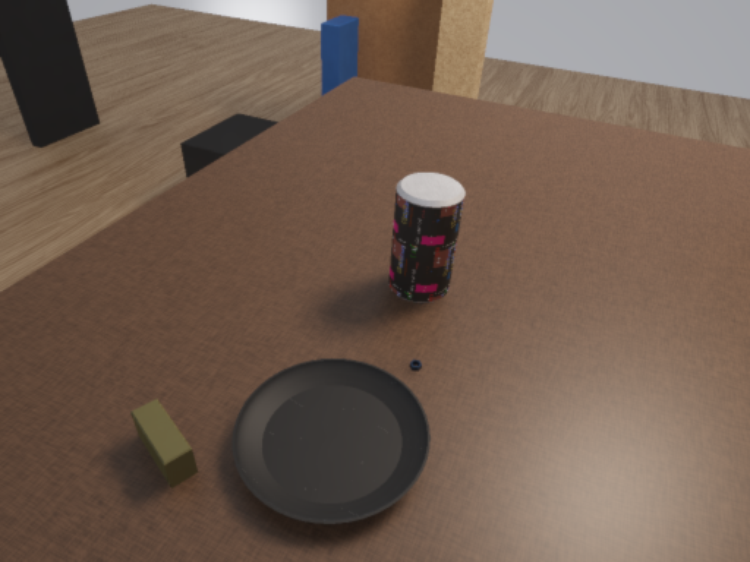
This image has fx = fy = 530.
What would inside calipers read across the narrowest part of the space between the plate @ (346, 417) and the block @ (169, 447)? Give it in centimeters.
2.6
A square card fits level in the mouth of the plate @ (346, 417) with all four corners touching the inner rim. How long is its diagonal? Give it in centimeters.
14.7
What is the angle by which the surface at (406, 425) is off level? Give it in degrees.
24
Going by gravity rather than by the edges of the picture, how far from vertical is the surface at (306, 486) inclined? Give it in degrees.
90
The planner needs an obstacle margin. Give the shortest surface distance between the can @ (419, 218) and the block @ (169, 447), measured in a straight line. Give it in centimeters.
25.5
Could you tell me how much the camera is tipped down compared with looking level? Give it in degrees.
37
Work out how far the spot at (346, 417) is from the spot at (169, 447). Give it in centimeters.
13.5
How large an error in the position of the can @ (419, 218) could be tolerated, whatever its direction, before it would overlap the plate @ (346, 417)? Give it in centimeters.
11.1
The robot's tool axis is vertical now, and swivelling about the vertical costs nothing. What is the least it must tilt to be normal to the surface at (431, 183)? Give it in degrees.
0
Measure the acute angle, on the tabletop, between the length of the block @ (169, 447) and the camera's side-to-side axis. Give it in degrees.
49
